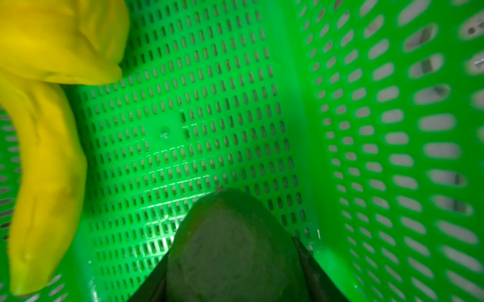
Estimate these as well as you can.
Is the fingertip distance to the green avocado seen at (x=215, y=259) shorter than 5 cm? yes
